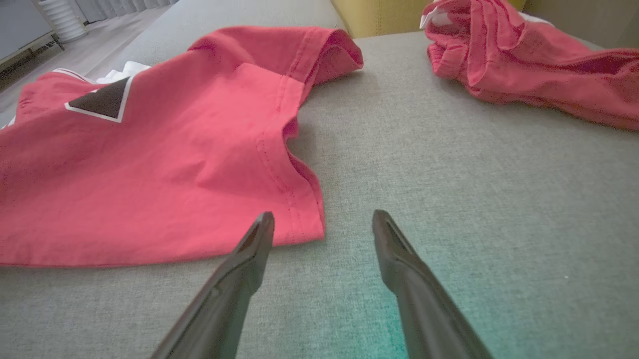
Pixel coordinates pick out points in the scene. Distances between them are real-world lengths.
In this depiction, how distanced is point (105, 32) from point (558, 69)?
3.70 metres

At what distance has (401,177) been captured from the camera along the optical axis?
0.526 ft

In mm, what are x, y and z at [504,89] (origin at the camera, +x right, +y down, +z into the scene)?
(134, -79, 174)

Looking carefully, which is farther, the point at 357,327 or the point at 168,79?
the point at 168,79

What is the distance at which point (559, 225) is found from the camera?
13.3cm

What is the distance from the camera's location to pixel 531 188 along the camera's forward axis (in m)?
0.15

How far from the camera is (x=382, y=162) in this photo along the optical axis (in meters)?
0.17

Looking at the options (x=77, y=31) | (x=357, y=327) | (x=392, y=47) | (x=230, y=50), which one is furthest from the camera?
(x=77, y=31)

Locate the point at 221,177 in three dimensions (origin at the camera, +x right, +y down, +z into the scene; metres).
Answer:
(-0.062, -0.014, 0.155)

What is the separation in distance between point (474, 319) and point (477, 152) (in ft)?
0.36

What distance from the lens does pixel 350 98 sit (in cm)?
21.9

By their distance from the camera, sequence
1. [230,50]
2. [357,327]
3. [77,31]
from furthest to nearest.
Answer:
[77,31] → [230,50] → [357,327]

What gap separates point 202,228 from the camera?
14.6 cm

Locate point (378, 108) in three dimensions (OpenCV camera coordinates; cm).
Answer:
(4.9, -7.6, 20.6)

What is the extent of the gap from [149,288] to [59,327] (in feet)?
0.18

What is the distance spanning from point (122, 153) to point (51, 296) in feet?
0.33

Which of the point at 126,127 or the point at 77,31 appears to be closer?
the point at 126,127

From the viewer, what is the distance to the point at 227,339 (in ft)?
0.21

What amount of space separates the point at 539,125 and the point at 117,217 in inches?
11.91

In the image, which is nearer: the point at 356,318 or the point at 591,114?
the point at 356,318

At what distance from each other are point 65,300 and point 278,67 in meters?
0.21

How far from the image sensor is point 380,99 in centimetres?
21.5

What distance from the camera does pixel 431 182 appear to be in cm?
15.7
